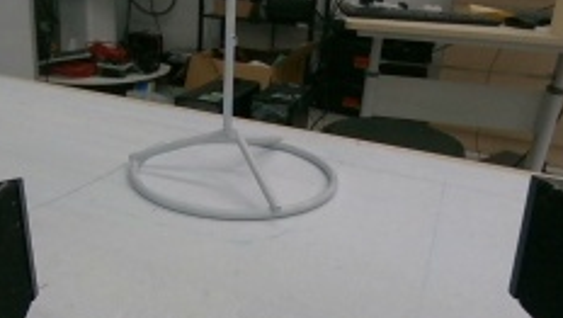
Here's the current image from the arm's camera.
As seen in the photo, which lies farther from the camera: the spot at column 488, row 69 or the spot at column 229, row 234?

The spot at column 488, row 69

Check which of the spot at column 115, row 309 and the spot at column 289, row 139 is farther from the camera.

The spot at column 289, row 139

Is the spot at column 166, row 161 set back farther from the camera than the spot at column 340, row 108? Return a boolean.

False

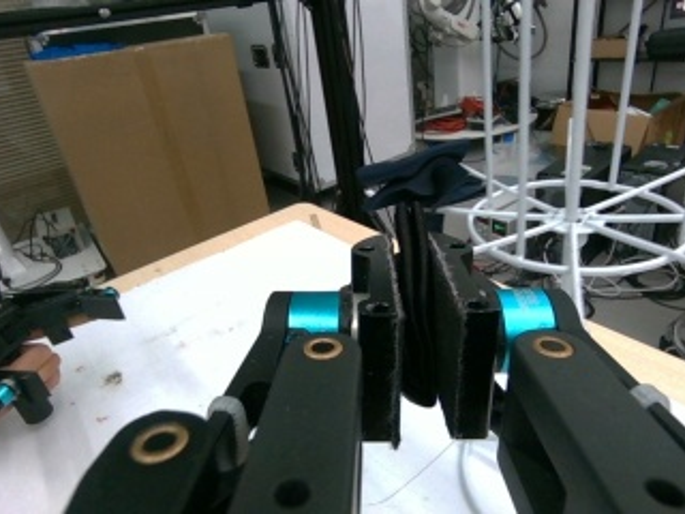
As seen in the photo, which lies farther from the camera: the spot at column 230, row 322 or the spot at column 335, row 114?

The spot at column 335, row 114

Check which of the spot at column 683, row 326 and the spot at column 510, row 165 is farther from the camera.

The spot at column 510, row 165

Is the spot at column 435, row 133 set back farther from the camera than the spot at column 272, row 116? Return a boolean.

True

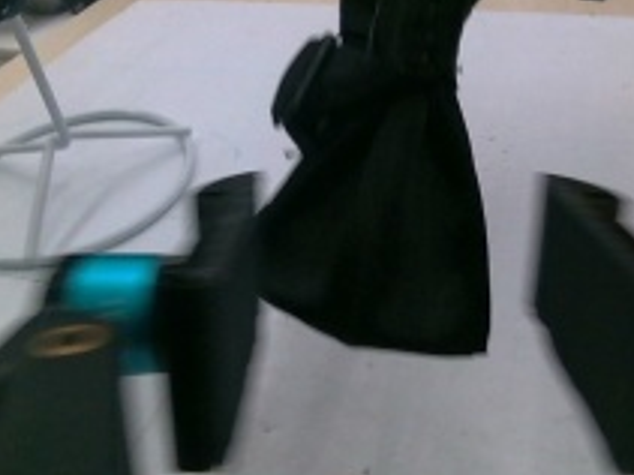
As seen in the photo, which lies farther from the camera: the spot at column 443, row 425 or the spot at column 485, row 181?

The spot at column 485, row 181

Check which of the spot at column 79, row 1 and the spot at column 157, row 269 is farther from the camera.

The spot at column 79, row 1

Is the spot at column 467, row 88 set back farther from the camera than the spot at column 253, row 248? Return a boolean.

True

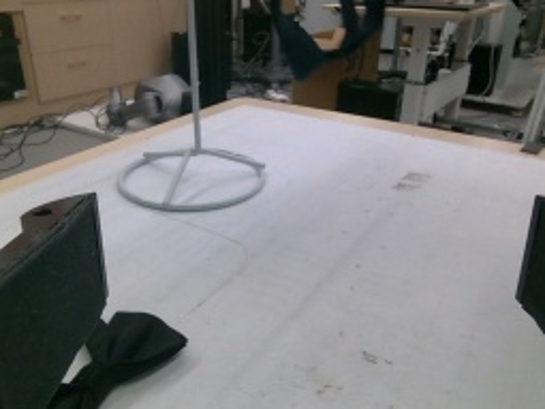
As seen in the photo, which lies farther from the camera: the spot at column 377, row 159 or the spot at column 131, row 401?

The spot at column 377, row 159

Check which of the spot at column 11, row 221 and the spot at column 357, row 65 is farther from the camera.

The spot at column 357, row 65

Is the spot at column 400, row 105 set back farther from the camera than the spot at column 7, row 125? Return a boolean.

False

